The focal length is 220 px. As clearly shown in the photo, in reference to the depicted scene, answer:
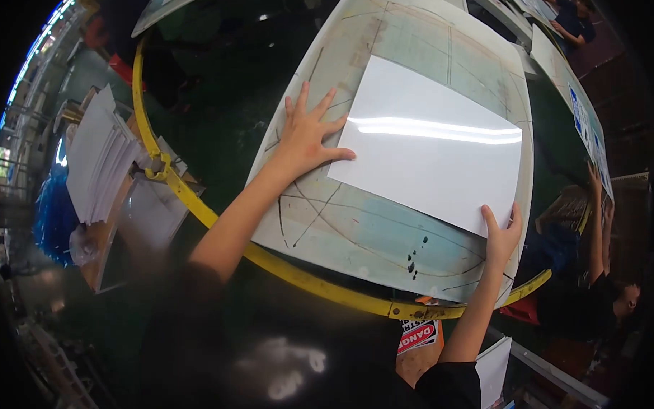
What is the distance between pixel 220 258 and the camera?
265 mm

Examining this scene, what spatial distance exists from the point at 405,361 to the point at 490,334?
0.780 metres

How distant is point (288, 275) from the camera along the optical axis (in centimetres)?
47.0

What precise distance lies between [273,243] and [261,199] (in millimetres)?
90

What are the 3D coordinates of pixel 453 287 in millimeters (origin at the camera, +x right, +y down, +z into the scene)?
(236, 152, 341)

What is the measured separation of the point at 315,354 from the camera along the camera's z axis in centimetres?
22.7

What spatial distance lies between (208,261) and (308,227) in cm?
16.0

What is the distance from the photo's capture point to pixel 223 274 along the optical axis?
0.904 ft

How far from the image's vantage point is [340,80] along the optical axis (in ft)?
1.181

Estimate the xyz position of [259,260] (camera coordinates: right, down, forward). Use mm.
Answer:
(-152, 126, 470)

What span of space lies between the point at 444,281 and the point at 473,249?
0.086 metres

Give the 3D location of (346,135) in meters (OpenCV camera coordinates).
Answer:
(0.032, -0.113, 0.349)

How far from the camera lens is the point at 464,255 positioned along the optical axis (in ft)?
1.140

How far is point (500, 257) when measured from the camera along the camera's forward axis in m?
0.277

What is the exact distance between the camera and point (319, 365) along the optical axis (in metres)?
0.211

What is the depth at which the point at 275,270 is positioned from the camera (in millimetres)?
470

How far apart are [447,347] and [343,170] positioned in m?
0.380
